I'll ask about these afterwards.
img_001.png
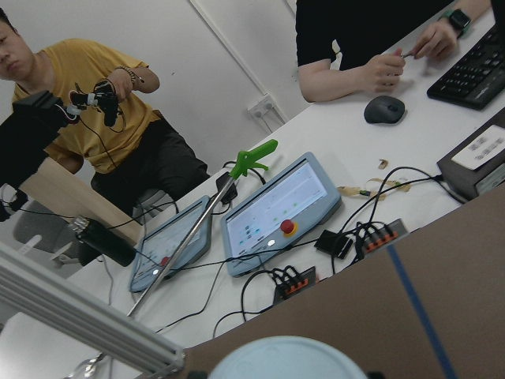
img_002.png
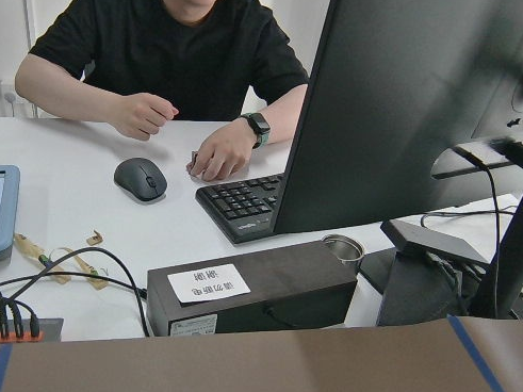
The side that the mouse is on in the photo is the left.
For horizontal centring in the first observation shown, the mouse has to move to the left.
